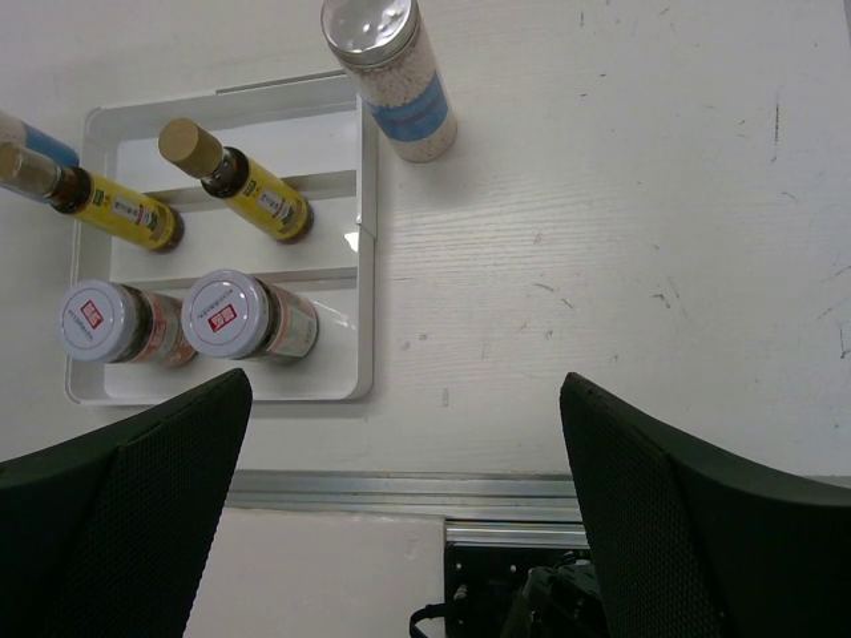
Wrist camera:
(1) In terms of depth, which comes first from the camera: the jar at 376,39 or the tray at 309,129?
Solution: The jar.
